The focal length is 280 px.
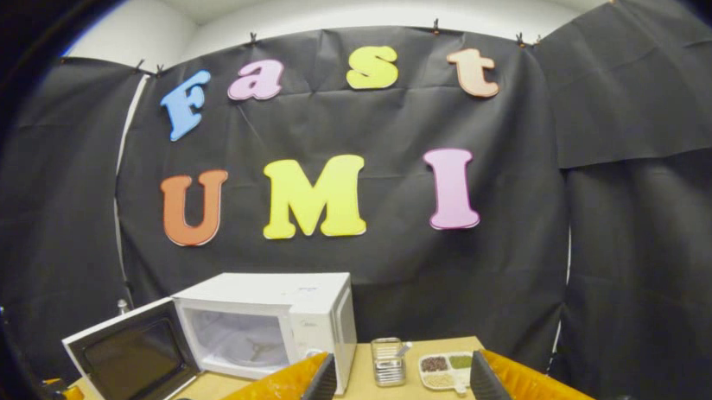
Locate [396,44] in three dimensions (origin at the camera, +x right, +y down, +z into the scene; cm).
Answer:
(13.7, -77.7, 100.6)

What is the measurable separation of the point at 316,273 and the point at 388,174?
0.444 m

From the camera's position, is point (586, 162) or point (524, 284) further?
point (524, 284)

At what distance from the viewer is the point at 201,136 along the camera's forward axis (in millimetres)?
944

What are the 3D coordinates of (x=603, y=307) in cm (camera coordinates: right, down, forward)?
(75.2, 33.3, 52.2)

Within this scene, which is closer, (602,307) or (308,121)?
(602,307)

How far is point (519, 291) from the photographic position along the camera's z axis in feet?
2.570

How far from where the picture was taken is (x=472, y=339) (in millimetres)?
691

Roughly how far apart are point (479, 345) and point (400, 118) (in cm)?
89.1

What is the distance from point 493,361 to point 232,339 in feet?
2.395

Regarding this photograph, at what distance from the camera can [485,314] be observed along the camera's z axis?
0.795m

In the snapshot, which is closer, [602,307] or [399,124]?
[602,307]

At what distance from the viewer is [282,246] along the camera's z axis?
2.995 ft

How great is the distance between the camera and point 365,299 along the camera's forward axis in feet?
2.821

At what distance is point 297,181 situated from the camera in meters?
0.945

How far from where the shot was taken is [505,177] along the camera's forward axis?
2.832 ft

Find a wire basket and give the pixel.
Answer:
(385,361)

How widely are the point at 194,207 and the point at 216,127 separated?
0.356 meters
